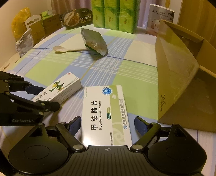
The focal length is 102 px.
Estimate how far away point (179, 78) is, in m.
0.112
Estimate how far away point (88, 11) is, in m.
0.486
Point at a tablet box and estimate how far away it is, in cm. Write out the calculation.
Position in the image: (106, 115)
Opposite edges: (81, 115), (127, 115)
Apparent size = 127 - 81 = 46 px
Actual size ≈ 6.0 cm
Distance = focal length × actual size / apparent size = 102 × 6.0 / 46 = 13.3 cm
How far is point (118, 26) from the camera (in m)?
0.445
